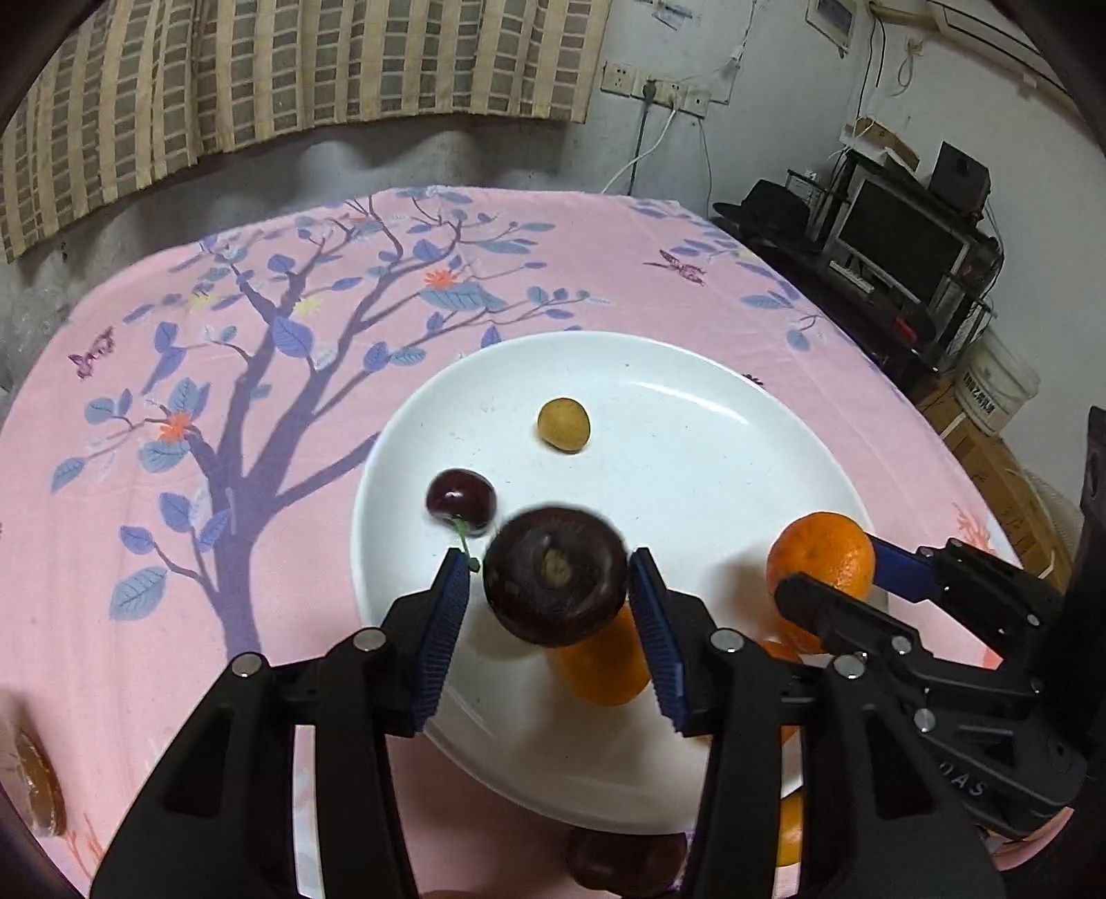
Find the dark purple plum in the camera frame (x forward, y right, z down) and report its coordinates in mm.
112, 2, 33
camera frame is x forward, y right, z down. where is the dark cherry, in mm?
167, -34, 19
